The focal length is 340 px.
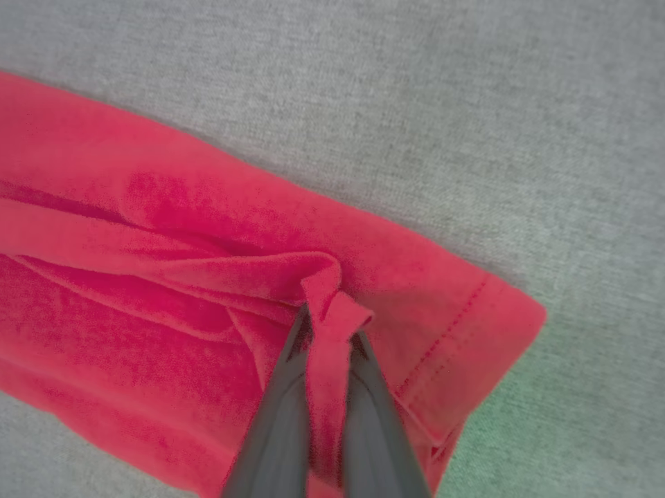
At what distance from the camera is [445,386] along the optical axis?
9.9 cm

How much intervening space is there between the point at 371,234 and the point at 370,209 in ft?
0.046

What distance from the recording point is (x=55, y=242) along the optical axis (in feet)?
0.346

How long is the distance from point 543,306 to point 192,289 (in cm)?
10.7

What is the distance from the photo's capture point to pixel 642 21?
106mm

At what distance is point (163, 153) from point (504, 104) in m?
0.108

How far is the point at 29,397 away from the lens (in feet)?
0.391

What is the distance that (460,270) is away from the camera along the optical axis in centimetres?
9.6

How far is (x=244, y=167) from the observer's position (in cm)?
10.5

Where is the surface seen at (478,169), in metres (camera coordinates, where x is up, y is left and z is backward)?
(0.024, -0.045, -0.107)

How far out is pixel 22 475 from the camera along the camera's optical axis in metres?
0.134

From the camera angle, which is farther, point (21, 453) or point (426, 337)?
point (21, 453)

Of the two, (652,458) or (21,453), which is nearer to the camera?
(652,458)

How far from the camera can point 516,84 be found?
0.107m

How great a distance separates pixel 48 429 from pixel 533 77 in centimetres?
21.8

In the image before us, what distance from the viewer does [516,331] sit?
0.314ft

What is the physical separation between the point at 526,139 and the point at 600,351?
0.222 ft

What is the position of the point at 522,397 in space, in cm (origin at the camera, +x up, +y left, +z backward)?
(-4.5, -5.8, -10.5)

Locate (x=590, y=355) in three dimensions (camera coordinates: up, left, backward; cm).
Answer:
(-3.2, -7.7, -10.3)

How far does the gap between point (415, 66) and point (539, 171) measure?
5.1 cm
